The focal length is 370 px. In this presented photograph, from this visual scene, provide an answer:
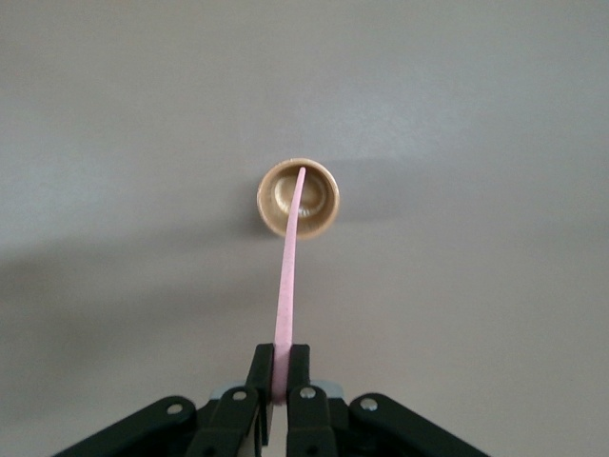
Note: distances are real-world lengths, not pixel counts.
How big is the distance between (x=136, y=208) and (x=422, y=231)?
15.16 inches

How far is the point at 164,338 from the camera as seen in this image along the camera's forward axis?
52.2cm

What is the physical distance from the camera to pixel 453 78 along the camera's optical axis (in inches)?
18.10

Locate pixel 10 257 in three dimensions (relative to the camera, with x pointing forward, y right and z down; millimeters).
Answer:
(506, -410, 38)

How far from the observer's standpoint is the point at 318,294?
508 millimetres

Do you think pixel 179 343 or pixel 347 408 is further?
pixel 179 343

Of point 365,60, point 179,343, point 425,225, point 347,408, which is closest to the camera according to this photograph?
point 347,408

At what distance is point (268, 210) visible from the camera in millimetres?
399

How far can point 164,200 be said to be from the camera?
49.0 cm

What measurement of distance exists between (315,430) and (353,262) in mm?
412

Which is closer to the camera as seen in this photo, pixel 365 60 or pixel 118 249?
pixel 365 60

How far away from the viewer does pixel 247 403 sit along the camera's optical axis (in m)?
0.113

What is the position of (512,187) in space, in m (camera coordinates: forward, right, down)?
(0.481, 0.270, -0.056)

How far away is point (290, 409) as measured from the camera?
10.9cm

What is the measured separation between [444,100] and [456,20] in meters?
0.095

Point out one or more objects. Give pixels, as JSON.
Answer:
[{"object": "stick", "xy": [287, 277]}]

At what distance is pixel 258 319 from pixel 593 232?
469 millimetres

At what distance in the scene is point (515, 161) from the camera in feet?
1.559
